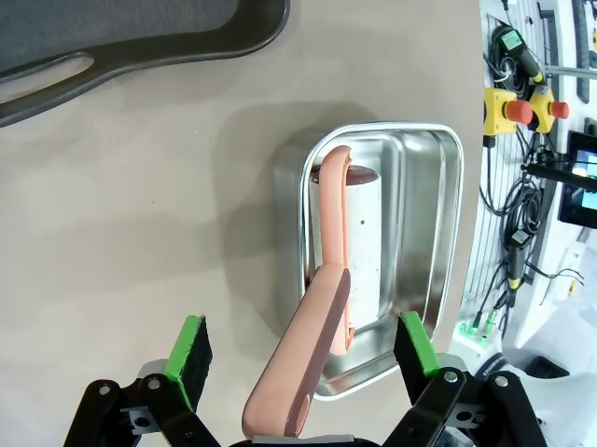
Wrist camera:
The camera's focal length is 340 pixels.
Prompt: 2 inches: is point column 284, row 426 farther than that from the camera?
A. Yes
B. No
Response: A. Yes

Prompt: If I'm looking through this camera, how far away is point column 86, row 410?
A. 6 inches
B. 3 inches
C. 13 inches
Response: B. 3 inches

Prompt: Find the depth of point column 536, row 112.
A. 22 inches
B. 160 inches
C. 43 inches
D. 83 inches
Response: A. 22 inches

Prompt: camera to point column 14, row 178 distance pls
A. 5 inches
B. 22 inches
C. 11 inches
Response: A. 5 inches

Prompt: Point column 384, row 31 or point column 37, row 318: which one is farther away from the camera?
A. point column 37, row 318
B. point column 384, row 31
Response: B. point column 384, row 31

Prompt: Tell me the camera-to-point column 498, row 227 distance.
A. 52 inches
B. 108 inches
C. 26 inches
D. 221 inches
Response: C. 26 inches

